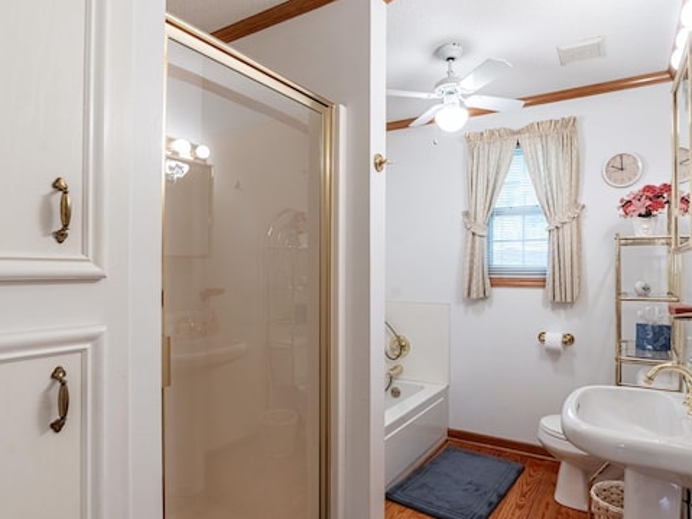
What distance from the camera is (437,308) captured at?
3.23m

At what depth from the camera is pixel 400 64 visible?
250cm

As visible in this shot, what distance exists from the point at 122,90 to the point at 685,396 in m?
2.00

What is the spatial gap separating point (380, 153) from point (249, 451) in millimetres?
1269

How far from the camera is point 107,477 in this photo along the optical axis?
0.87 meters

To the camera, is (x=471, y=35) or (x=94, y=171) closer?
(x=94, y=171)

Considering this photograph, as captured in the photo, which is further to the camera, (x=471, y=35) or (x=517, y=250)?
(x=517, y=250)

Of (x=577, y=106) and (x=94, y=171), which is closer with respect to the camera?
(x=94, y=171)

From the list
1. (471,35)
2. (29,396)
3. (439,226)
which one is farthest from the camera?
(439,226)

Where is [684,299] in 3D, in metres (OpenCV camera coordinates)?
(1.70, 0.20, 2.06)

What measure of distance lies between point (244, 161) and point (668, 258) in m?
2.41

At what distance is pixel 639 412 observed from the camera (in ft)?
5.27

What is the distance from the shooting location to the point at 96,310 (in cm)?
87

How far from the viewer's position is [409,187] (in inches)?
133

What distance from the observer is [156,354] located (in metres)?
1.01

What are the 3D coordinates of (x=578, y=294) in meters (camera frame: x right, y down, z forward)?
(1.49, 0.22, 2.67)

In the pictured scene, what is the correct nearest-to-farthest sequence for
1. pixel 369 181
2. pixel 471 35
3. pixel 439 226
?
pixel 369 181
pixel 471 35
pixel 439 226

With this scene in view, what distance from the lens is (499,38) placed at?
2.20 metres

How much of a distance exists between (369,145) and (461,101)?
2.76 feet

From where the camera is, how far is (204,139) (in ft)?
4.61

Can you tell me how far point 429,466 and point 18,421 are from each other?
245 centimetres

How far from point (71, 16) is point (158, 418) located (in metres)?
0.84

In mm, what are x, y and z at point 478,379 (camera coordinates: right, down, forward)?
(963, 866, 3036)
